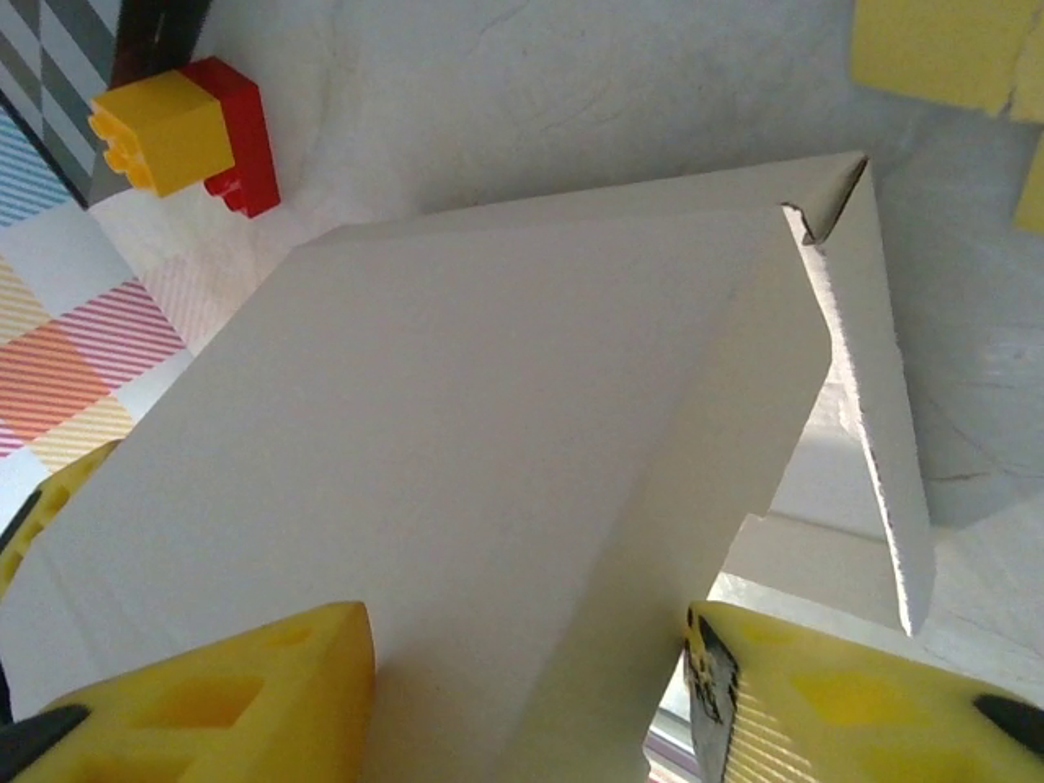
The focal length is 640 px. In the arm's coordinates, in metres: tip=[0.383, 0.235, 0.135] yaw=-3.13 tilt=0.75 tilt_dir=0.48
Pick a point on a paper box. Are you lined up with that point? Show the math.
Paper box: at (506, 423)
Where the gripper would land if lowered straight down: (524, 635)
Offset right in the image ≈ -0.026 m
Offset up in the image ≈ 0.006 m
Image right, in the arm's axes = (cos(yaw), sin(yaw)) = (cos(-3.13), sin(-3.13)) = (-1.000, -0.012)
Image up, in the arm's axes = (-sin(yaw), cos(yaw)) = (0.012, -1.000)
Move = offset right * image right + offset up * image up = -0.026 * (-1.000, -0.012) + 0.006 * (0.012, -1.000) = (0.026, -0.006) m
Goal = tip + move = (0.383, 0.235) + (0.026, -0.006) = (0.409, 0.229) m
Distance to move = sqrt(0.026^2 + (-0.006)^2) = 0.027 m
Lined up (within 0.02 m)? 0.027 >= 0.02, so no
